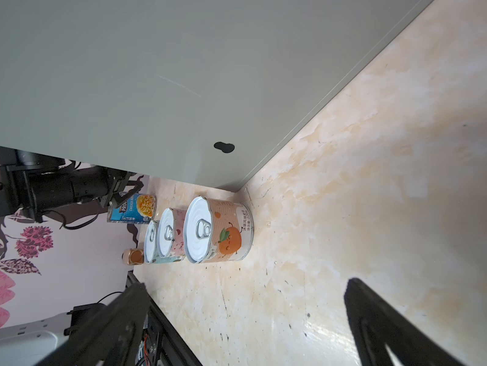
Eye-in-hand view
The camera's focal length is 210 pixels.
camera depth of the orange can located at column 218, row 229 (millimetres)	229
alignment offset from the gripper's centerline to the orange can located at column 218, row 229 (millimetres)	left 28 and down 68
